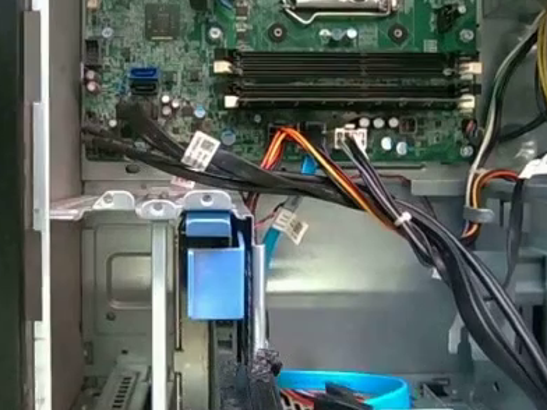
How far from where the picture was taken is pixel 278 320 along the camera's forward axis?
14.72 inches

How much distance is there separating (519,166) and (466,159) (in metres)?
0.038

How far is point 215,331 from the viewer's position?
21.3cm

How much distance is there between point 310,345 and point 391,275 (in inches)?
2.79

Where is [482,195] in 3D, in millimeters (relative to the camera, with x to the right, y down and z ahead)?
(125, -6, 348)

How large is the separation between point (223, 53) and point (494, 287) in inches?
7.50

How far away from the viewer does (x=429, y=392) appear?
0.365 metres

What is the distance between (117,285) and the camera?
35.5cm

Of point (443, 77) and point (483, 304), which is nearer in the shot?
point (483, 304)

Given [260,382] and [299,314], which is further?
[299,314]

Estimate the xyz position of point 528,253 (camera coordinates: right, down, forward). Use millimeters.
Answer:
(134, 25, 310)

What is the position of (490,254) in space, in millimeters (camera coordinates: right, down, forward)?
(120, 27, 325)

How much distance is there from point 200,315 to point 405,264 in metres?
0.209

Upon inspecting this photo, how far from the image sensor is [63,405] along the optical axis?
11.24 inches

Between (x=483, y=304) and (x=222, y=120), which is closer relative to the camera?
(x=483, y=304)

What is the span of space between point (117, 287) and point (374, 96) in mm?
202

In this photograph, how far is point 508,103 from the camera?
1.214ft

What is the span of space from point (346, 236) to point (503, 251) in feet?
0.318

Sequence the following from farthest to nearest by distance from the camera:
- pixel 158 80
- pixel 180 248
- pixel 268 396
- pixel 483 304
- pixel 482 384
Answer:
1. pixel 482 384
2. pixel 158 80
3. pixel 483 304
4. pixel 180 248
5. pixel 268 396

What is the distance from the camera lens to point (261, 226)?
316 millimetres

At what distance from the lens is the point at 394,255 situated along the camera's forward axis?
0.380 meters

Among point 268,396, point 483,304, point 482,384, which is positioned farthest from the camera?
point 482,384

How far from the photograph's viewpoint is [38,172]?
0.184 meters
